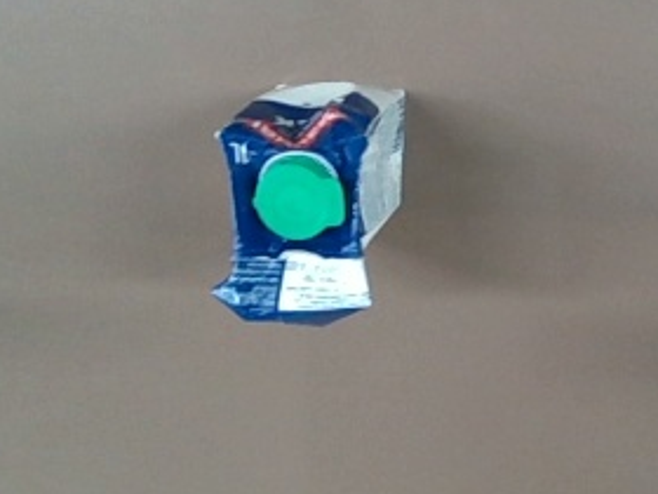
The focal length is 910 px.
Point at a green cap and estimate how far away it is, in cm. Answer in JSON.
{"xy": [299, 196], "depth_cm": 35.0}
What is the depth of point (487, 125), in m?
0.534
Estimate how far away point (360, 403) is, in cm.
58.1
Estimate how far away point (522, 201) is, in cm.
54.5
